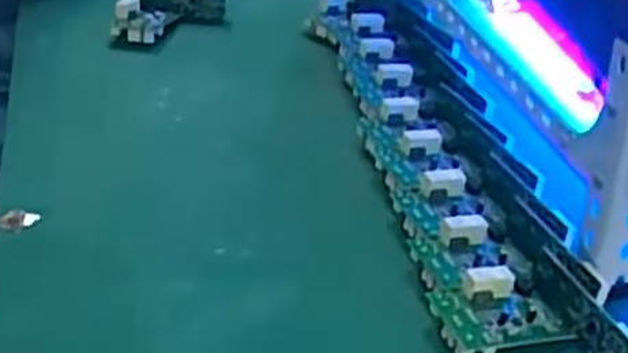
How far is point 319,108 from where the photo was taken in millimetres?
799

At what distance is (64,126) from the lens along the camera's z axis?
2.856 ft

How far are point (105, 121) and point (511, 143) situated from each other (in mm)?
386

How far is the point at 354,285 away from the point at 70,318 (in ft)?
0.621

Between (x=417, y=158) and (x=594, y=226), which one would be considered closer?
(x=594, y=226)

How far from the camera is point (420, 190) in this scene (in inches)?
25.64

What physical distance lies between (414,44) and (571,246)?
29.8 centimetres

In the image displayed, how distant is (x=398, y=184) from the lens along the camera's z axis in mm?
670

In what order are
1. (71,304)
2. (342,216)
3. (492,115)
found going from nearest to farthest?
(71,304) < (342,216) < (492,115)

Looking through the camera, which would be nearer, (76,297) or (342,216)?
(76,297)

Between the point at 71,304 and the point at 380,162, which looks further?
the point at 380,162

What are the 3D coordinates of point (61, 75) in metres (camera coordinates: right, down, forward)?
(-0.244, -0.098, 0.886)

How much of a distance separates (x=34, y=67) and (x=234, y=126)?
226 millimetres

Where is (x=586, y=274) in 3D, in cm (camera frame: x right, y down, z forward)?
(16.8, 6.1, 56.7)

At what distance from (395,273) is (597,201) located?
13.5cm

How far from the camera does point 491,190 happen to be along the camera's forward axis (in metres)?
0.658

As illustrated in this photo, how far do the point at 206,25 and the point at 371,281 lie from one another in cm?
41.1

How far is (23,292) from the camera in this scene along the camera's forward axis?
62.3cm

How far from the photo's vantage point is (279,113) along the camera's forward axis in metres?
0.798

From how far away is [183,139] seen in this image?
83.8 centimetres

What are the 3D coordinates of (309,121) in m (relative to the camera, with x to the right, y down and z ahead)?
(-0.004, -0.047, 0.795)

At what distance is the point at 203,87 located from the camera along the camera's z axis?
78.6 centimetres

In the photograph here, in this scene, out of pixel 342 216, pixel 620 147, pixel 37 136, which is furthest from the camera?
pixel 37 136
